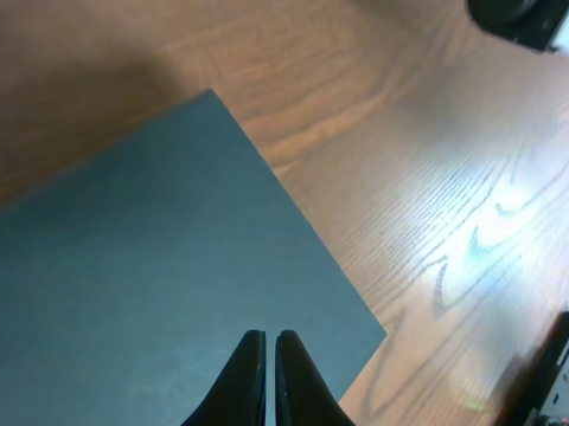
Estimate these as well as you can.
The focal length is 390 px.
Is the spot at pixel (255, 92) nearer to the point the photo was taken from than the spot at pixel (90, 45)?
a. No b. Yes
a. No
I wonder if the spot at pixel (80, 99) is further away from the camera than the spot at pixel (414, 110).
a. Yes b. No
b. No
Estimate the distance between the camera and the spot at pixel (383, 123).
a. 6.5 cm b. 40.0 cm c. 11.9 cm d. 21.8 cm
b. 40.0 cm
How far off is the spot at pixel (308, 387) from whoever took this picture?
a. 6.5 cm b. 12.6 cm c. 3.3 cm
a. 6.5 cm
I want to know how far the spot at pixel (512, 357) is from the camera.
a. 47.9 cm b. 13.0 cm c. 6.8 cm d. 25.0 cm
a. 47.9 cm
